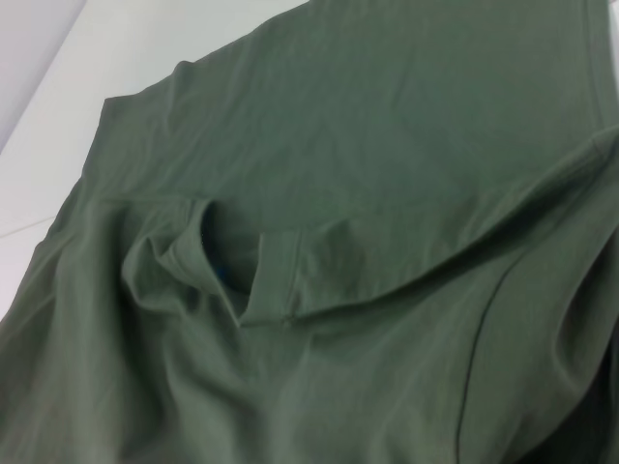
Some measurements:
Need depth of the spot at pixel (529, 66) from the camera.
31.3 centimeters
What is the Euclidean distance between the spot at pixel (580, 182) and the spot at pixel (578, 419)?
10.2 centimeters
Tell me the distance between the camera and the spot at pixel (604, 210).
24.4 centimeters
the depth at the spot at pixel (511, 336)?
23.3 centimeters
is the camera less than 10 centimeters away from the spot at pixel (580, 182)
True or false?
false
